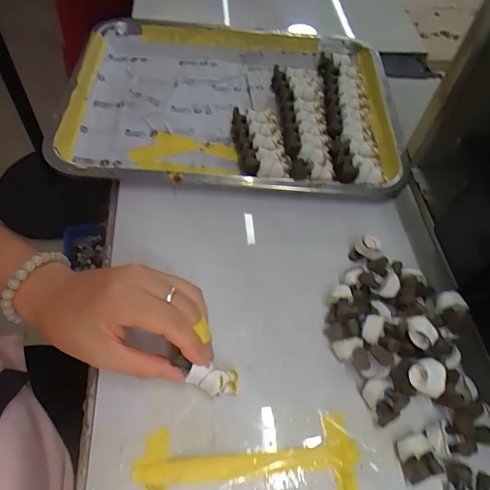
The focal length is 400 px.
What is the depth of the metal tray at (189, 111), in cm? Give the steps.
Edge pixels: (45, 136), (408, 164)
Real span ≈ 40.1 cm
Span in the image = √((408 - 45)² + (164 - 136)²) = 364 px
Depth = focal length × real span / span in the image = 400 × 40.1 / 364 = 44.1 cm
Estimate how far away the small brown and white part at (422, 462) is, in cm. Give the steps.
Edge pixels: (409, 435), (426, 479)
Real span ≈ 3.1 cm
Span in the image = √((426 - 409)² + (479 - 435)²) = 47 px
Depth = focal length × real span / span in the image = 400 × 3.1 / 47 = 26.4 cm
